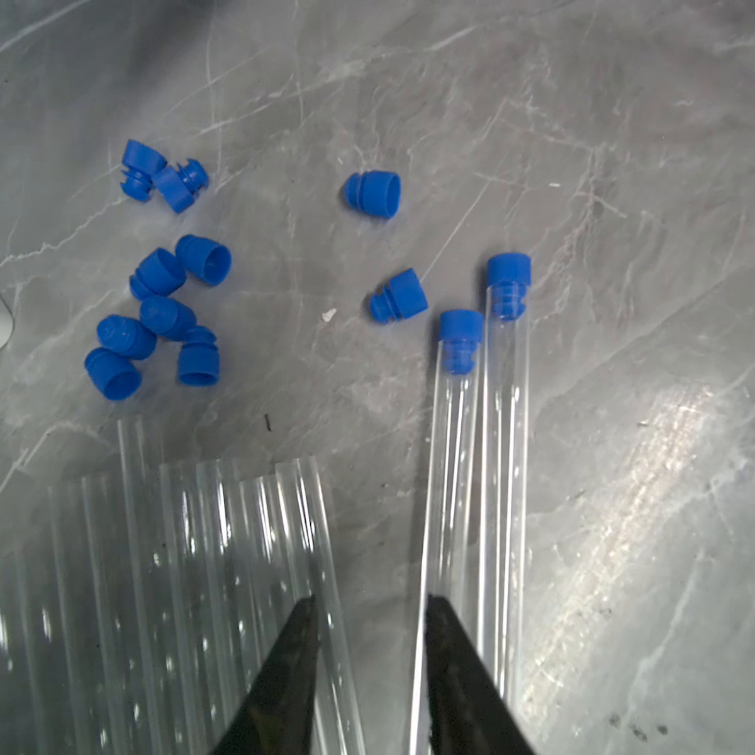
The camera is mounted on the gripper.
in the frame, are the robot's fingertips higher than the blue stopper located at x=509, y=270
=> no
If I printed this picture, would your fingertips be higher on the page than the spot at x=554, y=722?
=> yes
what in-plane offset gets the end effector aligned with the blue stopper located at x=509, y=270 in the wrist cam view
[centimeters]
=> 4.6 cm right, 5.3 cm up
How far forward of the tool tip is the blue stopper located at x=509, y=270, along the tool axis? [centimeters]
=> 8.7 cm
